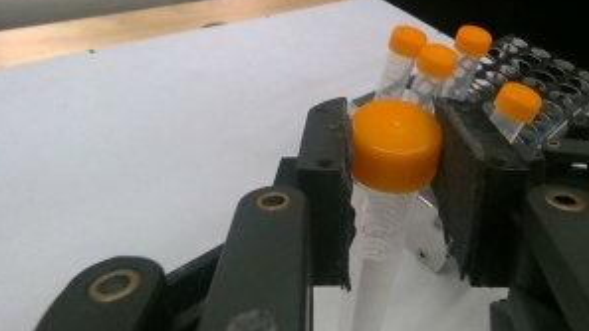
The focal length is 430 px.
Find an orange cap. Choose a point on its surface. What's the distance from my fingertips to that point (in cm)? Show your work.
Where the fingertips would meet: pixel (383, 157), depth ≈ 11.4 cm
Orange cap: pixel (518, 98), depth ≈ 21.3 cm
Ahead = object depth - fingertip depth = 21.3 - 11.4 = 9.9 cm
Right of the fingertips ≈ 7.6 cm
Down from the fingertips ≈ -2.3 cm
Total distance = sqrt(ahead^2 + right^2 + down^2) = sqrt(9.9^2 + 7.6^2 + (-2.3)^2) = 12.7 cm
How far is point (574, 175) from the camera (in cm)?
17.9
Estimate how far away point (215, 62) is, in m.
0.416
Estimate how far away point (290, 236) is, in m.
0.064
